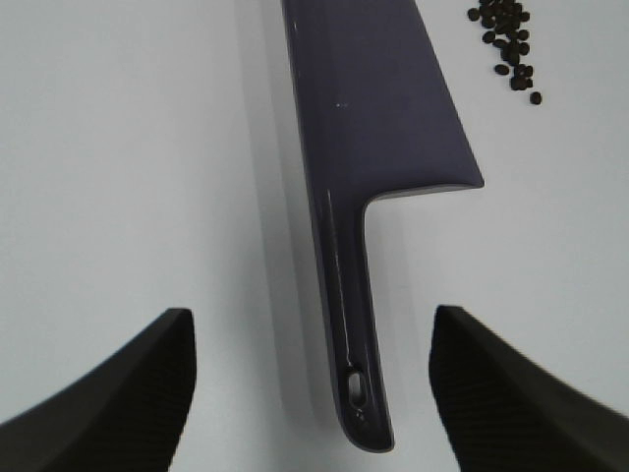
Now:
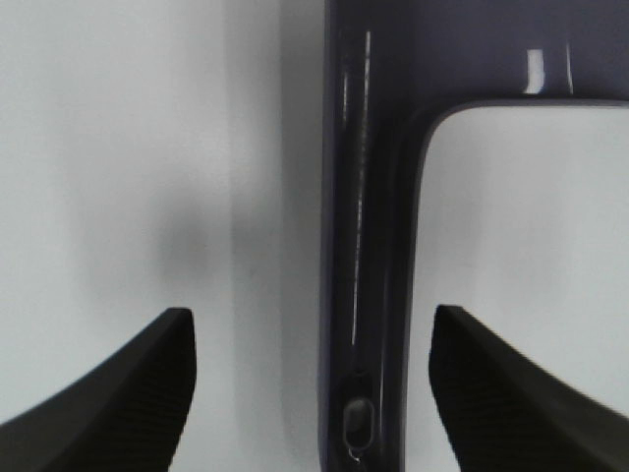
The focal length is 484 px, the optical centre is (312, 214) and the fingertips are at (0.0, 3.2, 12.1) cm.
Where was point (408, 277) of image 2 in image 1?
[370, 299]
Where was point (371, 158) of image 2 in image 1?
[338, 231]
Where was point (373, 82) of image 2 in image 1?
[332, 190]
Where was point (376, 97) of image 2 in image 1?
[335, 199]
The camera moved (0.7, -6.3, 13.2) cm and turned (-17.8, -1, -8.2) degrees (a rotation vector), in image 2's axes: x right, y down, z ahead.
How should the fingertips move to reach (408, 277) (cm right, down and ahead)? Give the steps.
Match in image 1: (370, 299)
Lens distortion: small
With the camera's turn undone = (370, 299) rotated by (17.8, 1, 8.2) degrees = (376, 156)
Shift in y = 156 - 277 = -121 px
Pixels from centre = 156 - 214 = -58 px
Depth = (focal length * move down - pixels from centre * move ahead) / shift = (484 * (-6.3) - (-58) * 13.2) / (-121) = (-3049.2 - (-765.6)) / (-121) = -2283.6 / (-121) = 18.9 cm
Right of the camera = (x - centre x) * depth / focal length = (408 - 312) * 18.9 / 484 = 3.7 cm
Down from the camera = (y - centre y) * depth / focal length = (277 - 214) * 18.9 / 484 = 2.5 cm
Offset = (right, down, depth) - fingertips = (3.7, 2.5, 18.9) - (0.0, 3.2, 12.1) = (3.7, -0.7, 6.8) cm
Between the fingers? no
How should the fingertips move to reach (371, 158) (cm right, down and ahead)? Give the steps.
Match in image 1: (338, 231)
Lens distortion: small
With the camera's turn undone = (338, 231) rotated by (17.8, 1, 8.2) degrees = (356, 82)
Shift in y = 82 - 158 = -76 px
Pixels from centre = 82 - 214 = -132 px
Depth = (focal length * move down - pixels from centre * move ahead) / shift = (484 * (-6.3) - (-132) * 13.2) / (-76) = (-3049.2 - (-1742.4)) / (-76) = -1306.8 / (-76) = 17.2 cm
Right of the camera = (x - centre x) * depth / focal length = (371 - 312) * 17.2 / 484 = 2.1 cm
Down from the camera = (y - centre y) * depth / focal length = (158 - 214) * 17.2 / 484 = -2.0 cm
Offset = (right, down, depth) - fingertips = (2.1, -2.0, 17.2) - (0.0, 3.2, 12.1) = (2.1, -5.2, 5.1) cm
Between the fingers? no
